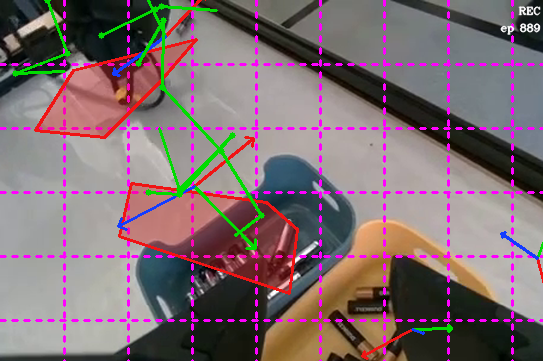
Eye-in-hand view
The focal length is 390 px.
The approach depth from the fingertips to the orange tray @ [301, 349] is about 13 centimetres.
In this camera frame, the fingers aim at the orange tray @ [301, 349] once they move down.
